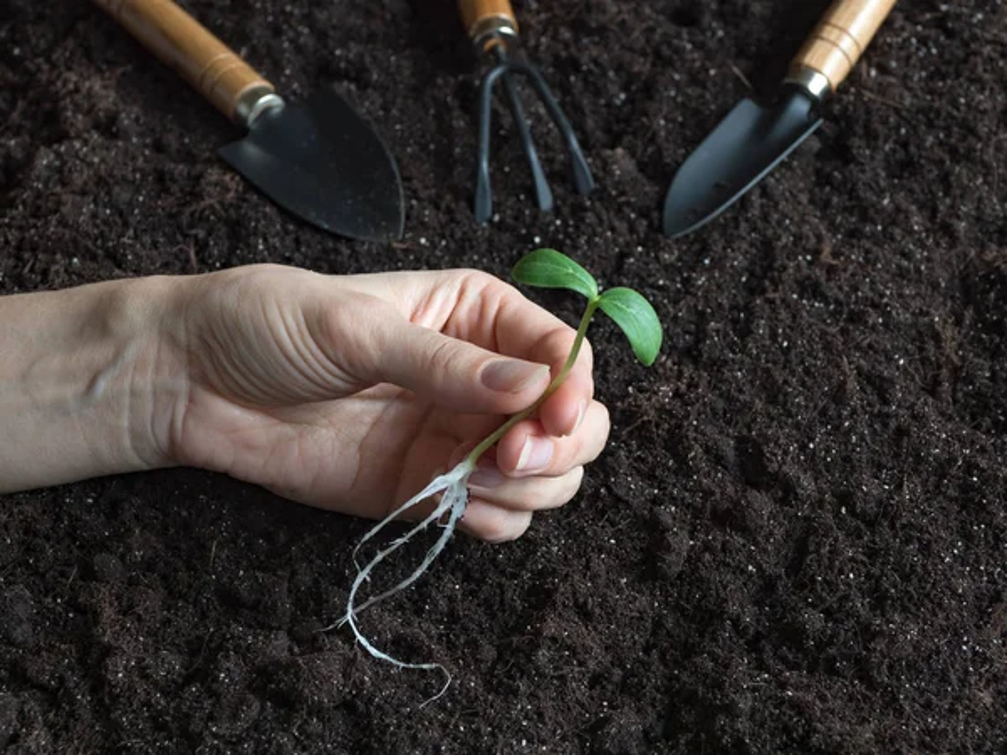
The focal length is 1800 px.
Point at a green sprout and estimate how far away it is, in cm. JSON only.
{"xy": [459, 477], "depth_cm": 55.1}
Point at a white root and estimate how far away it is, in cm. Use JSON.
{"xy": [445, 505], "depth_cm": 55.9}
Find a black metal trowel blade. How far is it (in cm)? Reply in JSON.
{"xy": [324, 166], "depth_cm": 70.5}
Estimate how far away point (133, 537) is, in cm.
59.8
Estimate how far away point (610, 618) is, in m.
0.59
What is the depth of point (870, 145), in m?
0.71
